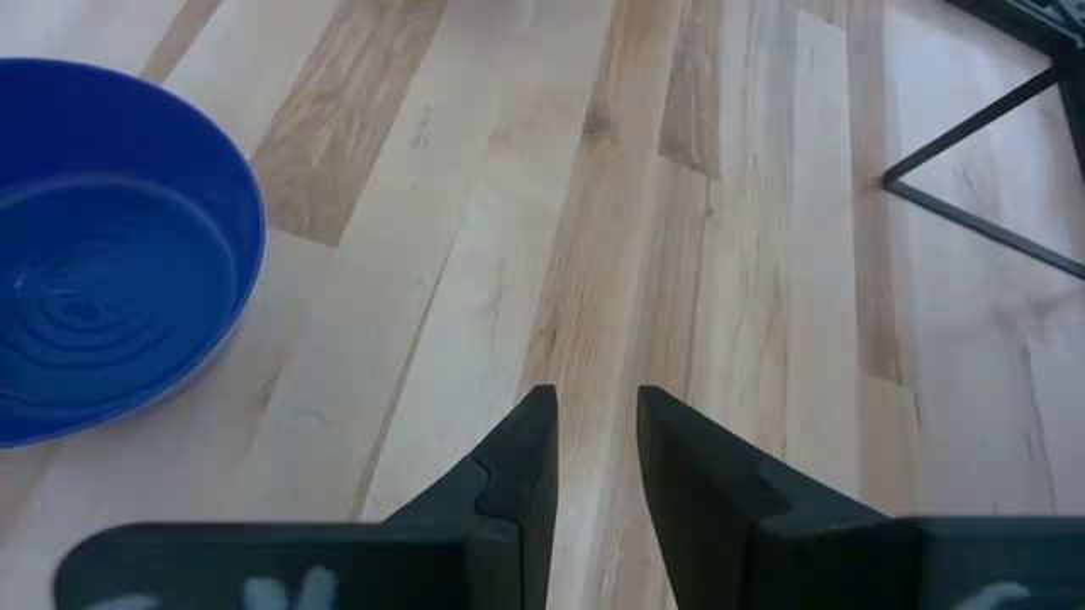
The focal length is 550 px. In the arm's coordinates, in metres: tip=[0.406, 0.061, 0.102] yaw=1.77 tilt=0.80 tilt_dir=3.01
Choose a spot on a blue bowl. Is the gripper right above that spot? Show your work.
Blue bowl: pixel (133, 210)
Spot straight below the gripper: (477, 464)
Error right in the image: about -0.133 m
Error up in the image: about 0.084 m
Image right, in the arm's axes = (cos(yaw), sin(yaw)) = (cos(1.77), sin(1.77)) = (-0.198, 0.980)
Image up, in the arm's axes = (-sin(yaw), cos(yaw)) = (-0.980, -0.198)
Move = error right * image right + error up * image up = -0.133 * (-0.198, 0.980) + 0.084 * (-0.980, -0.198) = (-0.056, -0.147) m
New position = tip + move = (0.406, 0.061) + (-0.056, -0.147) = (0.350, -0.086) m
Length of the move = sqrt((-0.056)^2 + (-0.147)^2) = 0.157 m
Lined up (within 0.02 m)? 0.157 >= 0.02, so no
